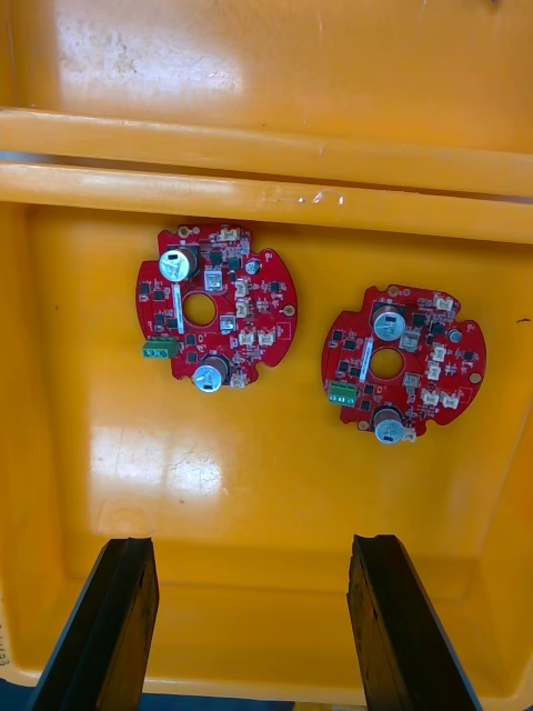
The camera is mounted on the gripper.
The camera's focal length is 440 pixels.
Which half, bottom or top, does the yellow bin at pixel 450,137 occupy after the frame is given a three-quarter turn clockwise?
[1] bottom
[2] top
2

Rotating the image by a half turn, which half holds the yellow bin at pixel 450,137, right or left?
[1] left
[2] right
1

